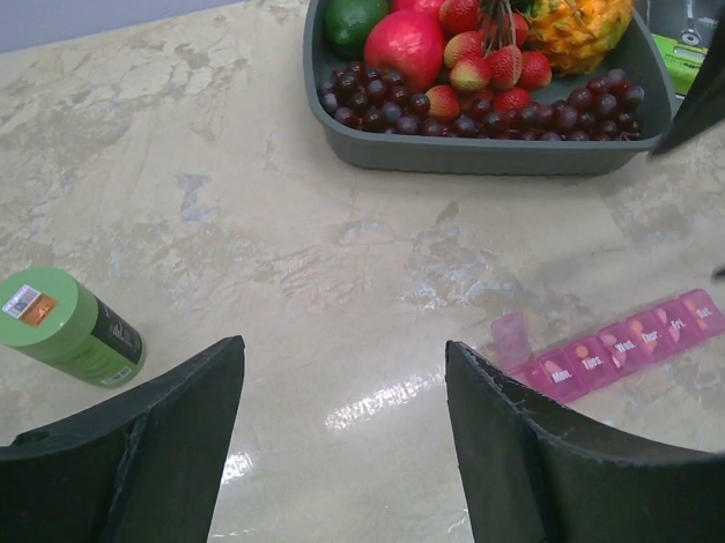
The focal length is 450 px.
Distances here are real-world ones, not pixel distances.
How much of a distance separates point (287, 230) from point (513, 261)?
0.21m

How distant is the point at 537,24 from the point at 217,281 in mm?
407

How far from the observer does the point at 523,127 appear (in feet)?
1.38

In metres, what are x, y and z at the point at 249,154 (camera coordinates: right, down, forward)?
(-0.111, -0.115, 0.445)

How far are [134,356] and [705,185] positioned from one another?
1.826 ft

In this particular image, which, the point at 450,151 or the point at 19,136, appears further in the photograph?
the point at 19,136

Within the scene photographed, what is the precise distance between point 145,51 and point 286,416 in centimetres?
43.4

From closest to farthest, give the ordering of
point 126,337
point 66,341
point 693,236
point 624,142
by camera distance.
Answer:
point 66,341 → point 126,337 → point 624,142 → point 693,236

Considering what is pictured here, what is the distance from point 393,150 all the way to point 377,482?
0.881ft

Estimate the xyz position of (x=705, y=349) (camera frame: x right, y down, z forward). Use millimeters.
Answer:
(292, 66, 374)

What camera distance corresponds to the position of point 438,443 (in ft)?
1.09

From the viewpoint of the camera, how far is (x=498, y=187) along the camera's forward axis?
1.445ft

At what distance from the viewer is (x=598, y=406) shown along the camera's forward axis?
0.35 meters

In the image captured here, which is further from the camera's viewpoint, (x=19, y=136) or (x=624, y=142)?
(x=19, y=136)

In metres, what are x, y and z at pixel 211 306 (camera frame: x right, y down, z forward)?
(-0.124, 0.029, 0.371)

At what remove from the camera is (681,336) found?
1.164 feet

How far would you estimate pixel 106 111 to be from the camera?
46.1cm

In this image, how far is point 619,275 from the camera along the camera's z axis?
0.40m

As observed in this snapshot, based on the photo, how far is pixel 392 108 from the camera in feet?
1.33

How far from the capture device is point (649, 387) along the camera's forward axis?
357 mm

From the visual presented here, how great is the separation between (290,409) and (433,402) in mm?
108

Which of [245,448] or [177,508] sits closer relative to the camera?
[177,508]

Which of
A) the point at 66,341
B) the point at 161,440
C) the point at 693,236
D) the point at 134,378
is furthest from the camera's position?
the point at 693,236
